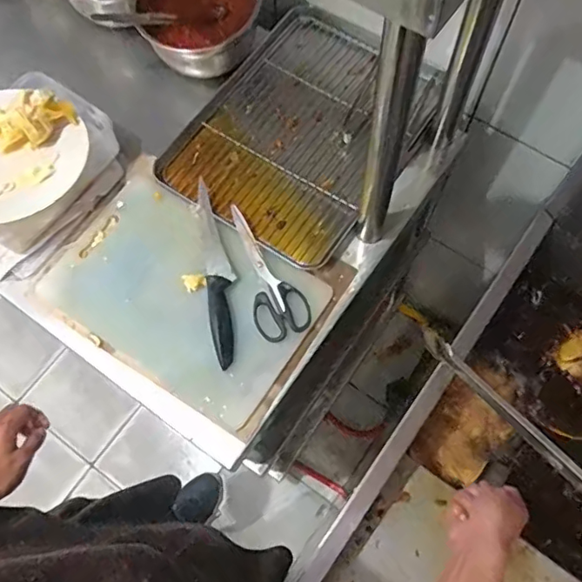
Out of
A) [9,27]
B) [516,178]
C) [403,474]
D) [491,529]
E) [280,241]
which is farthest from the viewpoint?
[9,27]

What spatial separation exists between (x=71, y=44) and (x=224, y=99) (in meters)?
0.37

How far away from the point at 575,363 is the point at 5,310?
155.7 cm

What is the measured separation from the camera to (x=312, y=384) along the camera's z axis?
979mm

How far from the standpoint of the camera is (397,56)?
0.44 metres

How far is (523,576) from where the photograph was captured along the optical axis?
63.1cm

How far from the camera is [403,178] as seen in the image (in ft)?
2.64

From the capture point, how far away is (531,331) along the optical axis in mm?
788

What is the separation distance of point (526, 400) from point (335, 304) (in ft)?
1.07

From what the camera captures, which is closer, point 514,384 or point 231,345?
point 231,345

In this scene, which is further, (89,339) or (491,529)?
(89,339)

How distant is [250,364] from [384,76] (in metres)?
0.38

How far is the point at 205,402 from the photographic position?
673mm

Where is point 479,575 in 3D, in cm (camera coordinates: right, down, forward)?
(17.4, 26.3, 47.6)

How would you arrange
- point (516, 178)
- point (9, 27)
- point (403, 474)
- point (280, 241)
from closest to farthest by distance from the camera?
point (403, 474), point (280, 241), point (516, 178), point (9, 27)

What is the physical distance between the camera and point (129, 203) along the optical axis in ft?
2.58

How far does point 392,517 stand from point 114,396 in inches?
40.78

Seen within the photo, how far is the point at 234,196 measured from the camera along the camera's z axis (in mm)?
786

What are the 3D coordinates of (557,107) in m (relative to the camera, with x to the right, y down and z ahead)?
(0.400, -0.276, 0.785)

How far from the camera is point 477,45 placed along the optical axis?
2.019ft

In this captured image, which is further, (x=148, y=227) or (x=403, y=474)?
(x=148, y=227)

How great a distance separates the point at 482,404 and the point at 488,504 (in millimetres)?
235

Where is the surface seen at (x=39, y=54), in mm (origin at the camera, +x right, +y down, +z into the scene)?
(-479, -451, 1030)
